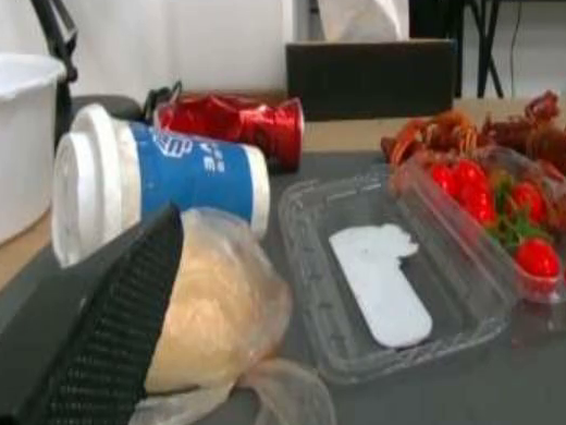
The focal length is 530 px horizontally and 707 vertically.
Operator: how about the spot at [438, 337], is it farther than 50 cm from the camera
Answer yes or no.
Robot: no
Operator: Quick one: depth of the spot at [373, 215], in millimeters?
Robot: That's 412 mm.
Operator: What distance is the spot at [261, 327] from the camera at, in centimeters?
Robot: 27.1 cm from the camera.
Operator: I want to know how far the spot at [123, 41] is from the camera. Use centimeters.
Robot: Somewhere near 81.4 cm.
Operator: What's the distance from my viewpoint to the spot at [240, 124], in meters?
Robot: The spot at [240, 124] sits about 0.502 m away.
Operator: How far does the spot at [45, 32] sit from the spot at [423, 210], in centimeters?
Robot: About 50.6 cm apart.
